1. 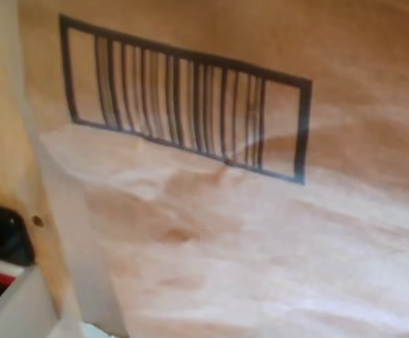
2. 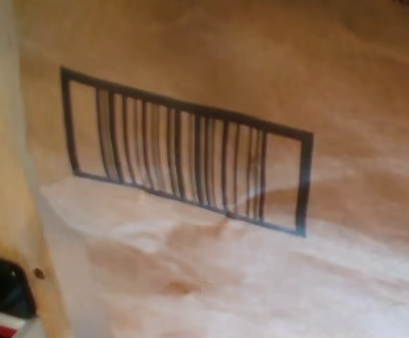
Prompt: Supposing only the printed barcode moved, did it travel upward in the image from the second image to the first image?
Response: yes

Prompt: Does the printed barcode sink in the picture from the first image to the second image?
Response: yes

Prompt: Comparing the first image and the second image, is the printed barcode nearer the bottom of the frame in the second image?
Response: yes

